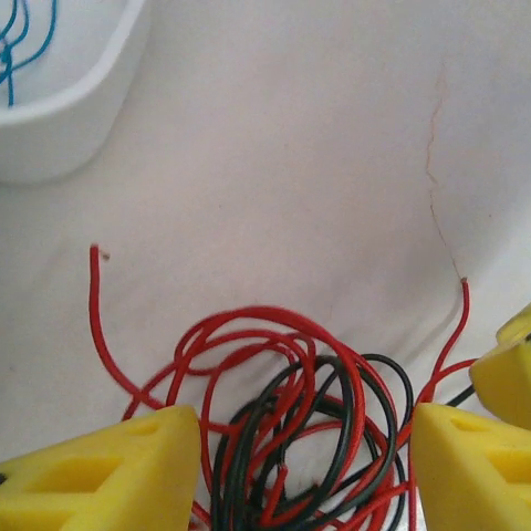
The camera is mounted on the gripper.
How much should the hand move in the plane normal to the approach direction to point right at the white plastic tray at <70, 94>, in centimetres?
Left by 8.3 cm / up by 6.0 cm
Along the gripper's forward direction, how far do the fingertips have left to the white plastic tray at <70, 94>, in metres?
Approximately 0.093 m
